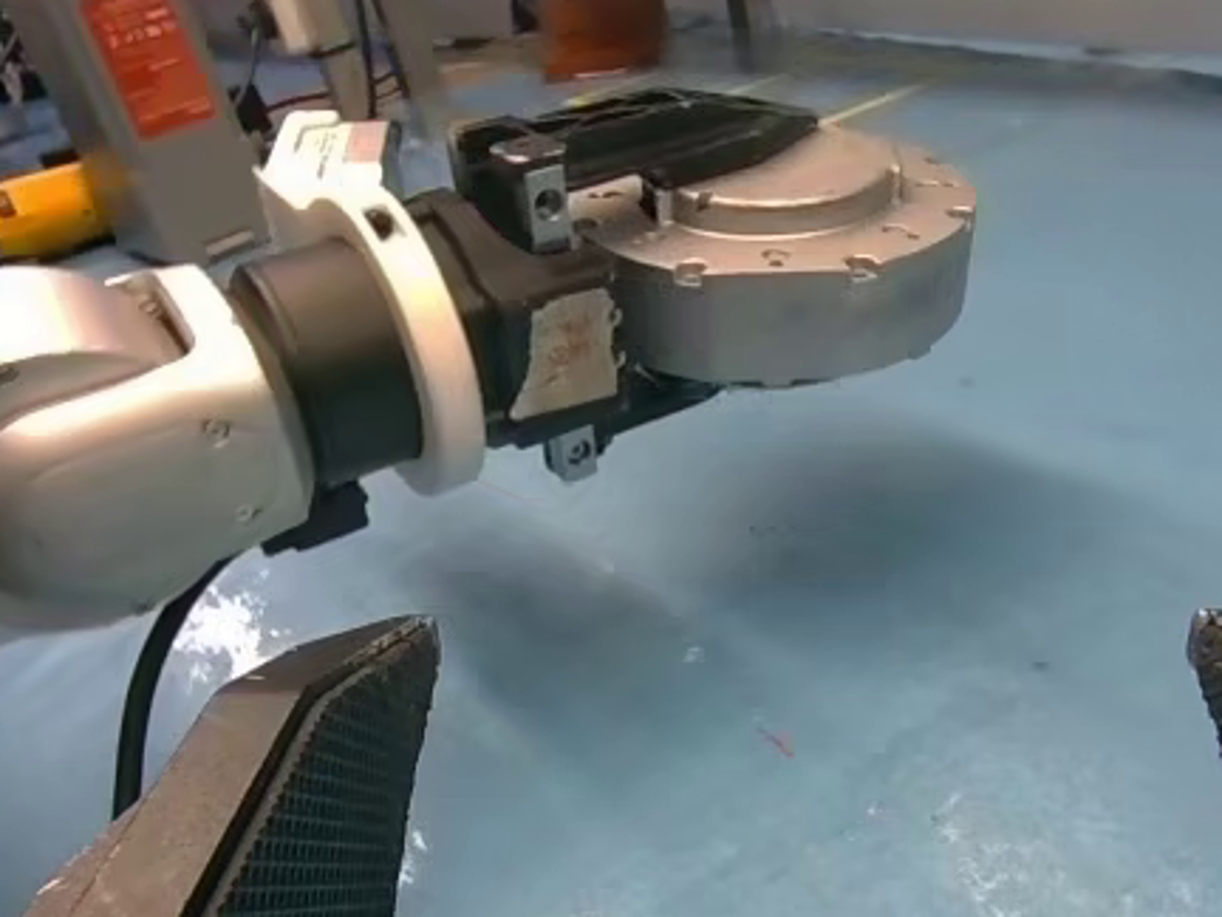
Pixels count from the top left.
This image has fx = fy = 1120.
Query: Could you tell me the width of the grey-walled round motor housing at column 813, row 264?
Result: 5.0 centimetres
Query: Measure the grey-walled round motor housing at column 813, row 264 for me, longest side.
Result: 7.8 centimetres
